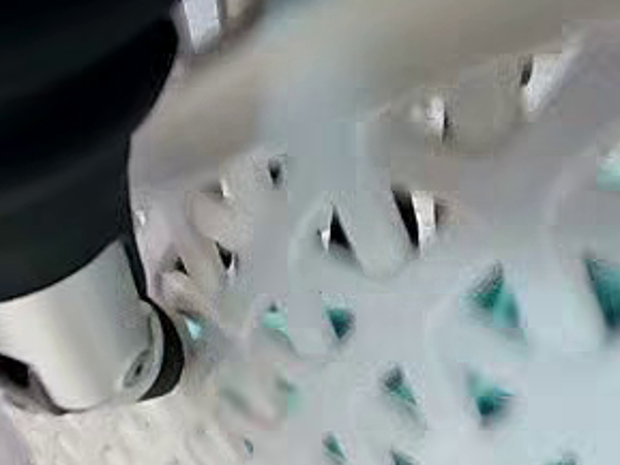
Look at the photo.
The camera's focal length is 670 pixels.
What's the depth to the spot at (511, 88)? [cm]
8.1 cm
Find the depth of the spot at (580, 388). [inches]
4.3 in
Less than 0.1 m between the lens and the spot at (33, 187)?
Yes
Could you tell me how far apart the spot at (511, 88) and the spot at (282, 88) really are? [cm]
4.6 cm
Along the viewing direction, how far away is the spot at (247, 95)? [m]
0.119 m
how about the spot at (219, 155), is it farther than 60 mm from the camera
Yes
